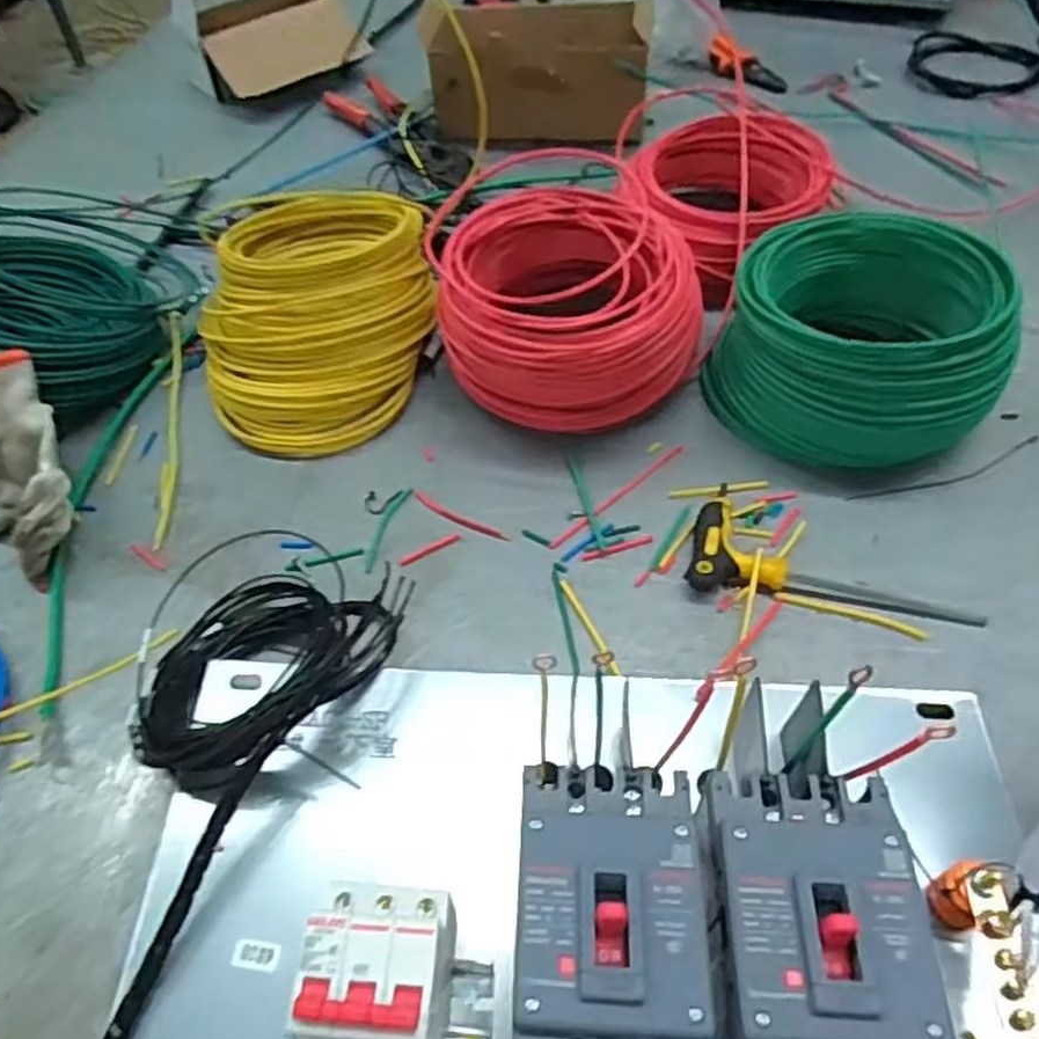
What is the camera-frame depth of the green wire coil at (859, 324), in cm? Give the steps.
Edges: (713, 343), (1022, 343)
True size parallel to the image plane ≈ 21.5 cm
Size in the image = 1022 - 713 = 309 px
Focal length ≈ 820 px
Depth = focal length · true size / size in the image = 820 · 21.5 / 309 = 57.1 cm
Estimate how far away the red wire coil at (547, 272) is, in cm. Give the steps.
Edges: (565, 147), (565, 434)
True size parallel to the image plane ≈ 21.4 cm
Size in the image = 434 - 147 = 287 px
Depth = focal length · true size / size in the image = 820 · 21.4 / 287 = 61.1 cm
